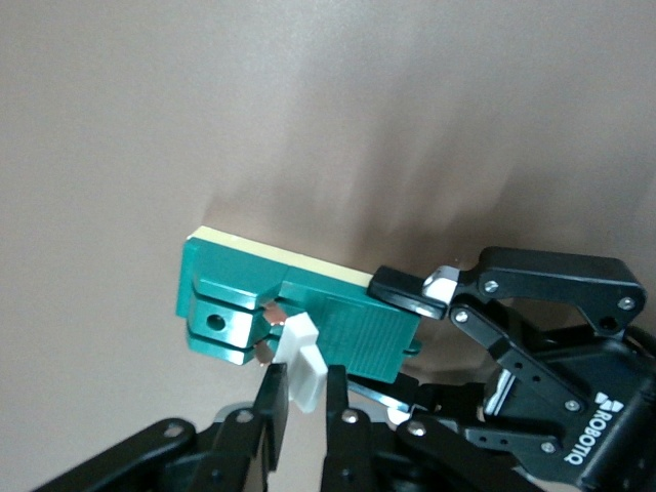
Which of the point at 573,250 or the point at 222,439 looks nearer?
the point at 222,439

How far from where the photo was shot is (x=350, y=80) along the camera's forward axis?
6.71 inches

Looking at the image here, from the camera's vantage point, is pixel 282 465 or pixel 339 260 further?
pixel 282 465

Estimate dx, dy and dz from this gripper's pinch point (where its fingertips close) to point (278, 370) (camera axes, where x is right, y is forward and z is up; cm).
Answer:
(-0.9, -1.1, 1.2)

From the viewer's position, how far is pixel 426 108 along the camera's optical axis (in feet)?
0.560

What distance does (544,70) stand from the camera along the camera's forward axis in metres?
0.160

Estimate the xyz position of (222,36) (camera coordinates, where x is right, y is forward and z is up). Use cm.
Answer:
(-4.6, 17.0, 9.1)

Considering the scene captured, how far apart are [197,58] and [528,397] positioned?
207 millimetres

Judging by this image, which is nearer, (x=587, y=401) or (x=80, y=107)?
(x=587, y=401)

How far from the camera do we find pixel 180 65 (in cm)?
17.6

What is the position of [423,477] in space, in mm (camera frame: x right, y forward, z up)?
(24, 101, -59)

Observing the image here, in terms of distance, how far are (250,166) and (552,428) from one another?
181 millimetres

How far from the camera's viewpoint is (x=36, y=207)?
21.3 cm

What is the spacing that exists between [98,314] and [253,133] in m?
0.147

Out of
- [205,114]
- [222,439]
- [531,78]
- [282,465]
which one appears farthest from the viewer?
[282,465]

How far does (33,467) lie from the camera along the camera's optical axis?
29.9 cm

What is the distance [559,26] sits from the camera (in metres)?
0.154

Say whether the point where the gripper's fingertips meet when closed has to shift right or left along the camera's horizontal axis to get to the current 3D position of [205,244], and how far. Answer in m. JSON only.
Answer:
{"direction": "left", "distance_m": 0.048}

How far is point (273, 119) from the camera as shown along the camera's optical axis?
0.180 metres

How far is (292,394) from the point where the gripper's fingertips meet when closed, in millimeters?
5

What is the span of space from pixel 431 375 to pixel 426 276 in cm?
6.2

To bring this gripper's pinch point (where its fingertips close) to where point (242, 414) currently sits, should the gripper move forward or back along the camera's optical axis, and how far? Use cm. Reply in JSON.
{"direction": "back", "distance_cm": 4.5}

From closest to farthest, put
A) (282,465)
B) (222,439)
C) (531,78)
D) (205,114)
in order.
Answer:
(222,439) → (531,78) → (205,114) → (282,465)

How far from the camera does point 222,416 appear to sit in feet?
0.786

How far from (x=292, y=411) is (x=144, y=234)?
0.451 ft

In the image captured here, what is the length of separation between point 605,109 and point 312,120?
0.404 ft

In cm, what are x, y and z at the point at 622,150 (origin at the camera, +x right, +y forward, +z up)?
(12.5, 16.8, 4.2)
